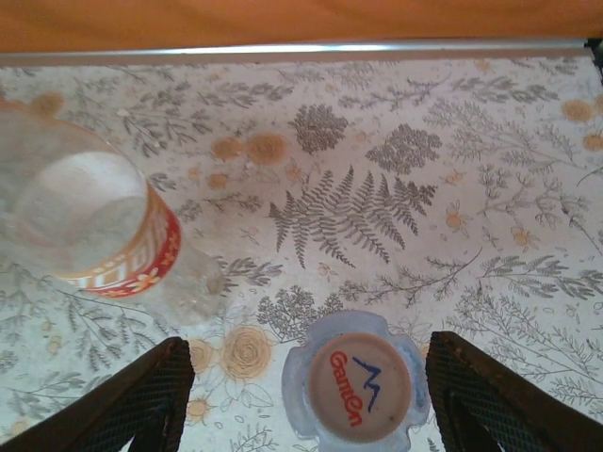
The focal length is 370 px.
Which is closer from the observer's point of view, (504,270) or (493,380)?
(493,380)

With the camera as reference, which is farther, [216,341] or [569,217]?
[569,217]

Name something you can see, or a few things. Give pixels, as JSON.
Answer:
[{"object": "white cap", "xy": [360, 388]}]

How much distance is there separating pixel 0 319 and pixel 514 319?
0.428m

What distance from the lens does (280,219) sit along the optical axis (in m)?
0.336

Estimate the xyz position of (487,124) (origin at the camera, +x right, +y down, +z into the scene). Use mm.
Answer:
(186, -106, 367)

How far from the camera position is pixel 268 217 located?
337mm

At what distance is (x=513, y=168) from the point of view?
0.345m

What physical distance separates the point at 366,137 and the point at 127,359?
295 mm

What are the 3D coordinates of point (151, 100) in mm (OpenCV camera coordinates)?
(-168, -143, 404)

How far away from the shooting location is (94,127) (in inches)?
15.45

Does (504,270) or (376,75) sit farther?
(376,75)

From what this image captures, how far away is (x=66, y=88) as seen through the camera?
41.8cm

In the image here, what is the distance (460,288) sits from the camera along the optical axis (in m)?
0.302

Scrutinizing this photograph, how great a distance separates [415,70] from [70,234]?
0.380m

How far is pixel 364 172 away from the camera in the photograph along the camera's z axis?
352 millimetres

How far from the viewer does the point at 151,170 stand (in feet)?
1.199

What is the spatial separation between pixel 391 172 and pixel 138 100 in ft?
0.941
